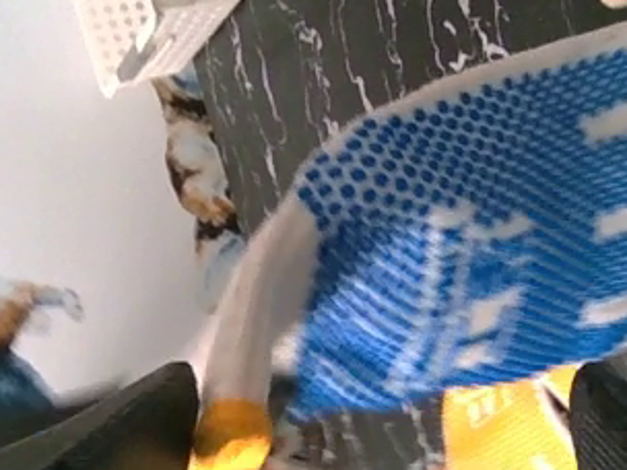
Determine whether the point at x=48, y=304 is positioned at a distance of less than 50 cm from the camera.
=> Nope
Which is closer: the point at x=347, y=192, the point at x=126, y=215?
=> The point at x=347, y=192, it seems.
I want to know how far the point at x=83, y=3 is from the camera.
=> 83.1 cm, roughly.
